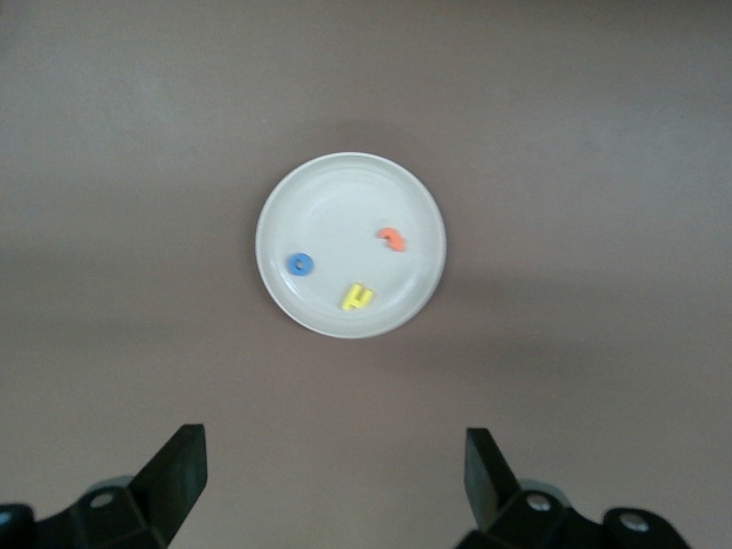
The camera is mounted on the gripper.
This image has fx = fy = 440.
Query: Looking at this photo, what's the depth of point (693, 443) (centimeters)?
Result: Estimated at 57.2 cm.
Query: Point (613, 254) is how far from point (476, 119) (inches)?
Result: roughly 8.9 in
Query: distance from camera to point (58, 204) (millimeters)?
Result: Approximately 464 mm.
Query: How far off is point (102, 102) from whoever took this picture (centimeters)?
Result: It's 44.6 cm away.
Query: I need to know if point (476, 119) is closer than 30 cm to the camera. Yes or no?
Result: no
